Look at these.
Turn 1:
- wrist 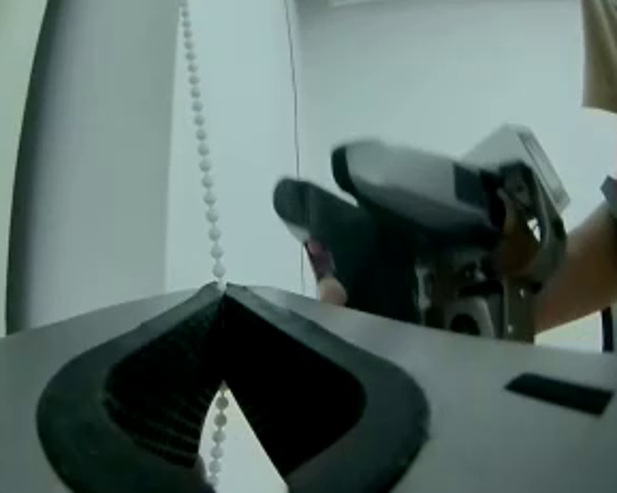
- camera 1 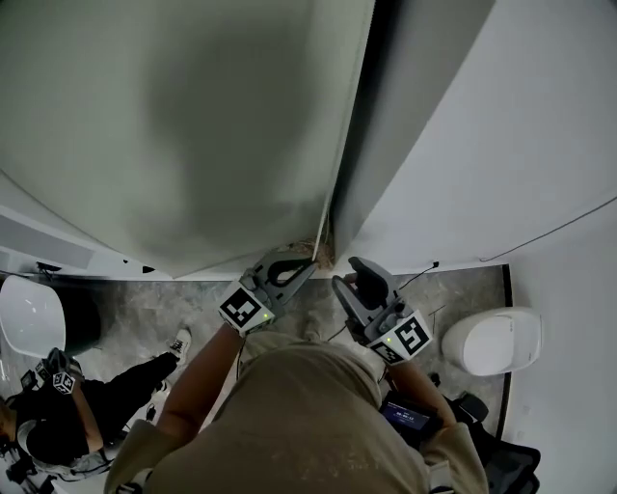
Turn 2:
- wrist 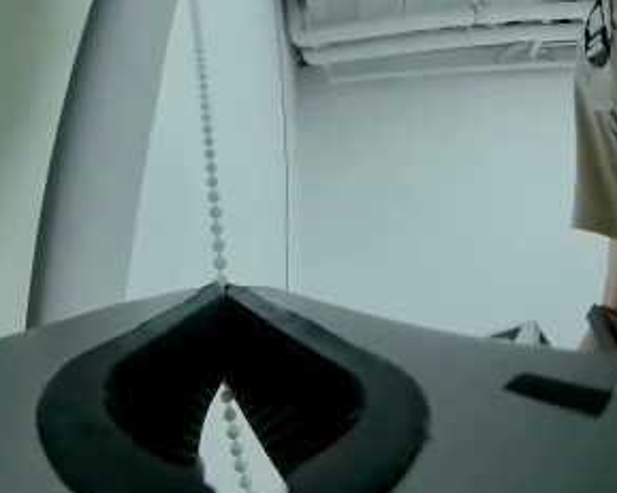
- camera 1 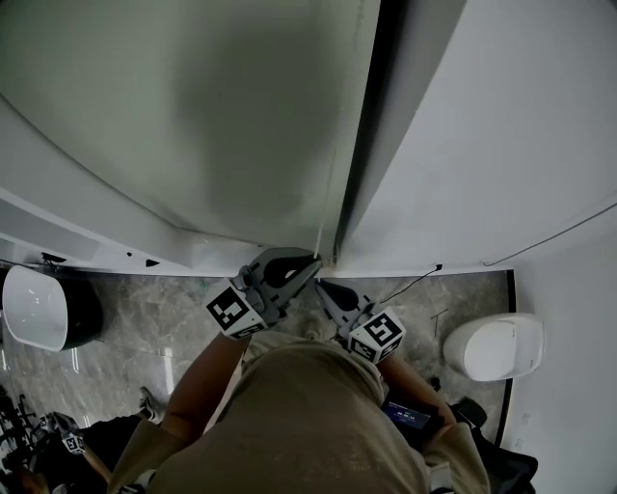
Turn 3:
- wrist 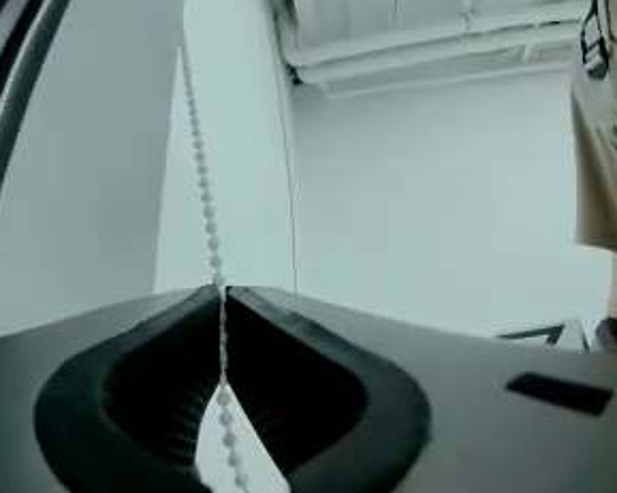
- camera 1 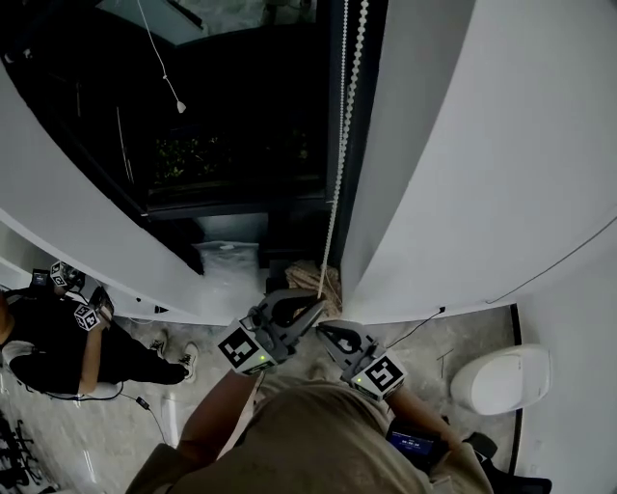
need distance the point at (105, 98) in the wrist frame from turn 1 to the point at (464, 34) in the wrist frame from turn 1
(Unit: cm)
208.3 cm

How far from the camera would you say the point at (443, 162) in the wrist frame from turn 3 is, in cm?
182.1 cm

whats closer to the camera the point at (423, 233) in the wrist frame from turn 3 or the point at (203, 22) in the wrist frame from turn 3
the point at (203, 22) in the wrist frame from turn 3

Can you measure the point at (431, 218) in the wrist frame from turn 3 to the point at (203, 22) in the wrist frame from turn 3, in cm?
164.4 cm

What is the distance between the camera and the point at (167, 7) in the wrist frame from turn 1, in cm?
21.8 cm

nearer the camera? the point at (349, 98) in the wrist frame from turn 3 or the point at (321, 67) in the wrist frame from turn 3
the point at (321, 67) in the wrist frame from turn 3

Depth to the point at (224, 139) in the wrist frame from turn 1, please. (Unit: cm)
33.9 cm

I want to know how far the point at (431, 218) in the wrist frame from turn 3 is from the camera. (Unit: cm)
177.5 cm

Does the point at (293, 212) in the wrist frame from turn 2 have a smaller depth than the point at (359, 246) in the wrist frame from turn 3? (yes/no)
yes

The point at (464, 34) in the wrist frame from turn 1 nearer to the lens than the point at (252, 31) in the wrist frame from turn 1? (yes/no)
no

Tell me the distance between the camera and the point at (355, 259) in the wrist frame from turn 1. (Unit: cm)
19.2 cm

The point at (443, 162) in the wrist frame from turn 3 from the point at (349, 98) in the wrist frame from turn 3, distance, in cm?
67.9 cm

